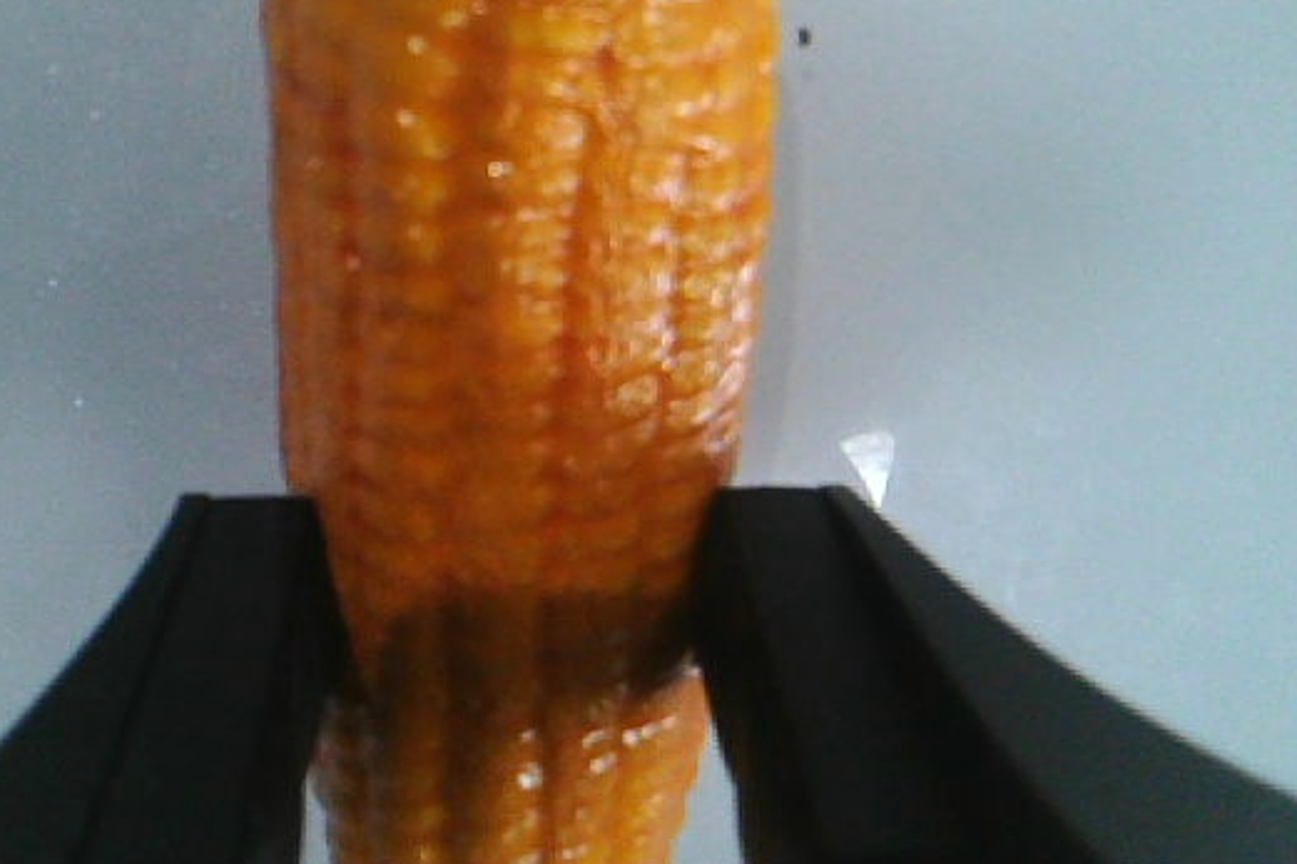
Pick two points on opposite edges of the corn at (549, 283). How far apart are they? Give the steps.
True size ≈ 4.0 cm
Endpoints: (280, 283), (760, 283)
Apparent size = 760 − 280 = 480 px
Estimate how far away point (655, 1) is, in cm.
8.6
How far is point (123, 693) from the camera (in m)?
0.08
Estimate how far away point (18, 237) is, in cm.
13.5
